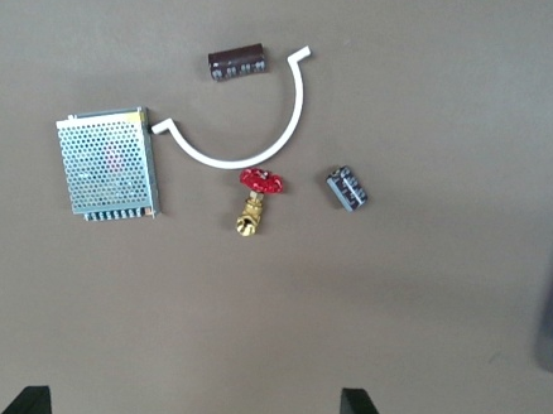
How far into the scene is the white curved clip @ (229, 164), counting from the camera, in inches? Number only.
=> 22.6
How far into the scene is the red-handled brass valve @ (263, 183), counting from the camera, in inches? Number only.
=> 22.3
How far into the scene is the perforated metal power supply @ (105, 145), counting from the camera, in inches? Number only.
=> 22.4
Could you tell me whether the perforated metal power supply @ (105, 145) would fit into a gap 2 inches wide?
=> no
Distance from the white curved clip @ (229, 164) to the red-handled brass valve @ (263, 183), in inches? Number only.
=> 1.8
